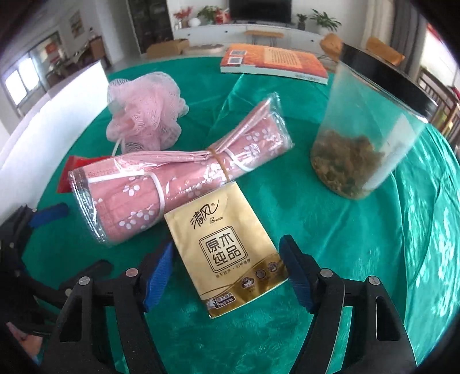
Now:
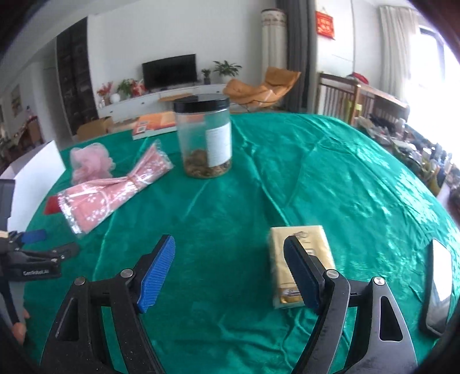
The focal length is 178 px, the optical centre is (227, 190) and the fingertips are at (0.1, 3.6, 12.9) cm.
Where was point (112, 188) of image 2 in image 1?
[177, 172]
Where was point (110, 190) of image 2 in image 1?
[172, 176]
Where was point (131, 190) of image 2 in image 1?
[215, 181]
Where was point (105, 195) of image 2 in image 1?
[160, 185]
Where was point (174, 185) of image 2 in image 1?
[293, 193]
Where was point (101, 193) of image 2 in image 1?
[151, 179]
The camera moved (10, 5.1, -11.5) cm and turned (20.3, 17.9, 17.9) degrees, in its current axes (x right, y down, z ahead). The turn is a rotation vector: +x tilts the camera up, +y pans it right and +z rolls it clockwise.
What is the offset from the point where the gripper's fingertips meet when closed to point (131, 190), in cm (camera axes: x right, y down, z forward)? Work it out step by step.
Same point in image 1: (215, 181)
Lens distortion: noticeable, but triangulation still works here
With the camera's turn undone = (215, 181) rotated by (-20.3, -17.9, -17.9) degrees = (162, 261)
Shift in y = 261 − 190 = 71 px
Pixels from centre = 261 − 190 = 71 px
Depth = (focal length × move down − pixels from centre × move ahead) ÷ shift = (178 × 5.1 − 71 × (-11.5)) ÷ 71 = (907.8 − (-816.5)) ÷ 71 = 1724.3 ÷ 71 = 24.3 cm
Right of the camera ≈ -14.6 cm
Down from the camera ≈ 0.0 cm
Offset = (right, down, depth) − fingertips = (-14.6, 0.0, 24.3) − (0.1, 3.6, 12.9) = (-14.7, -3.6, 11.4) cm
Would closing now pinch that exact spot? no
